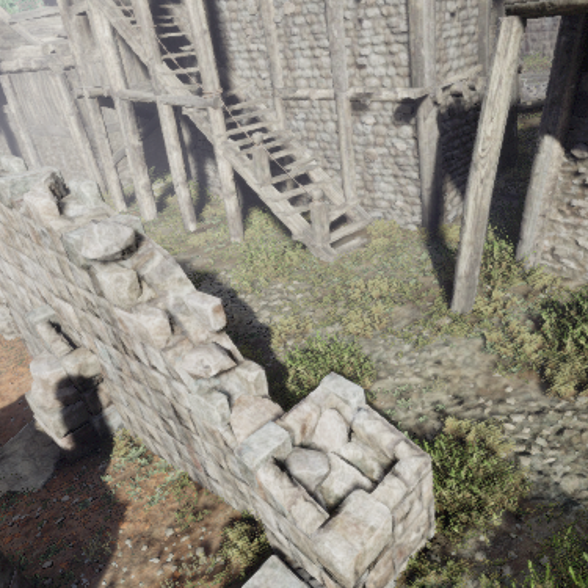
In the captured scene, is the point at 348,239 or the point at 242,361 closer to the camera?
the point at 242,361

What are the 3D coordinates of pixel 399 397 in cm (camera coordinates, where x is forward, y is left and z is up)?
(776, -171, -167)

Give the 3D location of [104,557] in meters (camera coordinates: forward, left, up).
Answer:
(6.61, 2.37, -3.39)

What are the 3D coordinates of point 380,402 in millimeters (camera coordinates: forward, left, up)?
(7783, -1407, -1743)

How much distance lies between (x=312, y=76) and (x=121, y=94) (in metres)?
6.29

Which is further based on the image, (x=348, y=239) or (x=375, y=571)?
(x=348, y=239)

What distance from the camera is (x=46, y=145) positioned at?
2456cm

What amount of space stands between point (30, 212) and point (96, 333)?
172 centimetres

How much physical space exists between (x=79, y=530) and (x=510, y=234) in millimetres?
10021

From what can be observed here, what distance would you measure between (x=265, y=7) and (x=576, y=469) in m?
13.3

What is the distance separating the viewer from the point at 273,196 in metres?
13.4

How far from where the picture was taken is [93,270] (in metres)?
6.28

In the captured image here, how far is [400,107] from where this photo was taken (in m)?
11.9

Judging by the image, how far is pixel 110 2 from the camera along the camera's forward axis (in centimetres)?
1561

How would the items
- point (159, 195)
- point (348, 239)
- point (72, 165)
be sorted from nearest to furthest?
point (348, 239) → point (159, 195) → point (72, 165)

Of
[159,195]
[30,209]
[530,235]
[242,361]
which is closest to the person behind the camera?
[242,361]

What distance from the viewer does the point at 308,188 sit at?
13.8m

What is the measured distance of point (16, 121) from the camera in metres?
25.0

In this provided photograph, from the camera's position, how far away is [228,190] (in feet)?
48.1

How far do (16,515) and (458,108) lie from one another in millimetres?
12190

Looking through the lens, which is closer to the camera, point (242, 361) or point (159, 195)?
point (242, 361)

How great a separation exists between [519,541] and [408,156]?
971 centimetres

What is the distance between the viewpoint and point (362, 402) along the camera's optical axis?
5213mm
